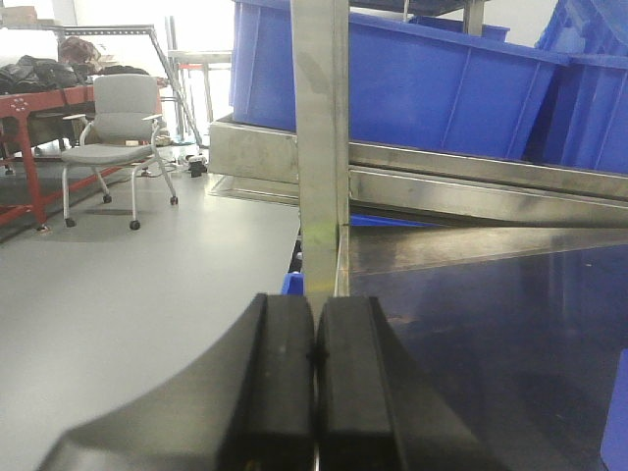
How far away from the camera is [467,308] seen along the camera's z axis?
42.7cm

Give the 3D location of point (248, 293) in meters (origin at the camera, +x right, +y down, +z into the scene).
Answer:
(-0.198, 0.307, 1.863)

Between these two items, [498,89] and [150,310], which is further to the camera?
[150,310]

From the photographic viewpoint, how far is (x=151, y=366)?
147.4cm

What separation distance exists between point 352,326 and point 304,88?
1.661 ft

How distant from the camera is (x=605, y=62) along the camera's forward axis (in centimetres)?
61.1

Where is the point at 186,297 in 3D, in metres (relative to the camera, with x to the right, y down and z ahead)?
(-0.430, 0.318, 1.846)

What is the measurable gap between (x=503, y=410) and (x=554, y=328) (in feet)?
0.395

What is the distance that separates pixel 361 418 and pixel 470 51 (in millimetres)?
679

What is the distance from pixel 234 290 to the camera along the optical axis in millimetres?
1886

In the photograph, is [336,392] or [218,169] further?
[218,169]

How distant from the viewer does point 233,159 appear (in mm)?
653

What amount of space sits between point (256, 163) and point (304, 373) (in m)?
0.577

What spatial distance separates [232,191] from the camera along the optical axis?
681 millimetres

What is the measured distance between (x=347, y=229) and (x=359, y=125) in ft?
0.566

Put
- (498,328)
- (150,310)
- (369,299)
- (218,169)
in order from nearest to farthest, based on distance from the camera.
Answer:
(369,299), (498,328), (218,169), (150,310)

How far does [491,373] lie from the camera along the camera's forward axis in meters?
0.342

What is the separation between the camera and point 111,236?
8.015 ft

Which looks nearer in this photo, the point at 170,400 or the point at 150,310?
the point at 170,400

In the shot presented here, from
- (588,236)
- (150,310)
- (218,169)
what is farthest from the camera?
(150,310)

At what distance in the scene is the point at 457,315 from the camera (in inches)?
16.38

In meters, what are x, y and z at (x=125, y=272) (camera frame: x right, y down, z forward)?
(-0.740, 0.246, 2.061)

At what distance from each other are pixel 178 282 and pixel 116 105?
4.120 ft
